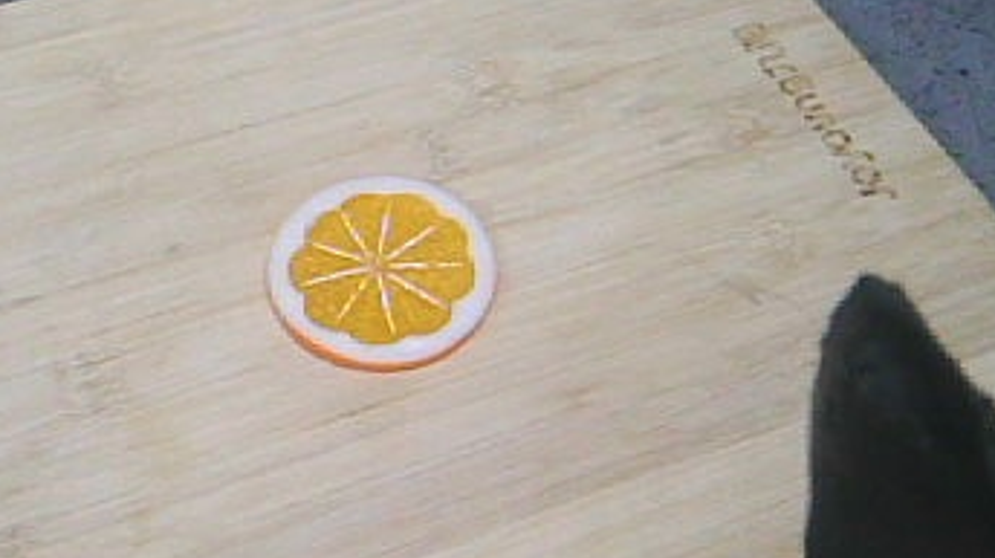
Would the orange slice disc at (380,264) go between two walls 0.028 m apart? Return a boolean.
False
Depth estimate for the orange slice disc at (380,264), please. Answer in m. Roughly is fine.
0.35
